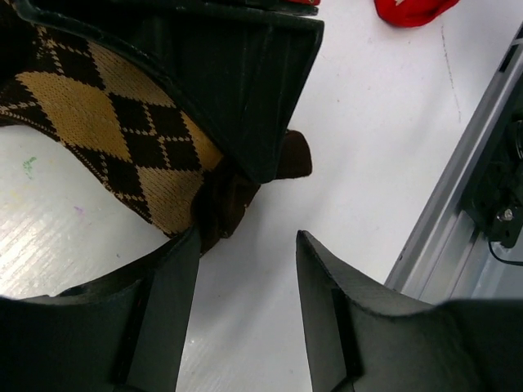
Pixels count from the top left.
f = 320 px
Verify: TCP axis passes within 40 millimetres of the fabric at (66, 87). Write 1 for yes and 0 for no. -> 0
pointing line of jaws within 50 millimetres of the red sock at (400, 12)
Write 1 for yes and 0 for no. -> 0
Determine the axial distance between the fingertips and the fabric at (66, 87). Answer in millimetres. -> 48
